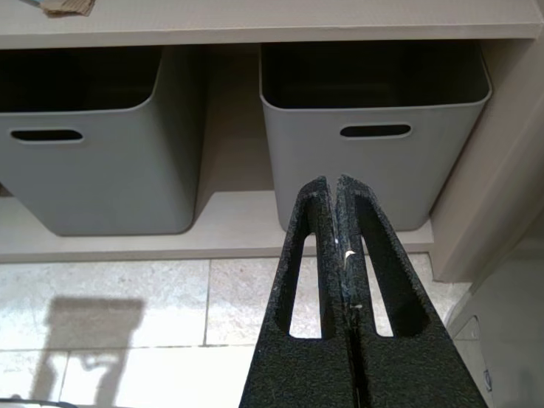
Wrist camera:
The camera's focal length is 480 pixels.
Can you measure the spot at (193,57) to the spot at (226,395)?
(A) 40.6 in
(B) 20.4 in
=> (B) 20.4 in
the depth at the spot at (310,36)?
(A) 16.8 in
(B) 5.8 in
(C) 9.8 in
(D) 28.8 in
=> (A) 16.8 in
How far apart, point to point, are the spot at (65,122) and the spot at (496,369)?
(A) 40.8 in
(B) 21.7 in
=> (B) 21.7 in
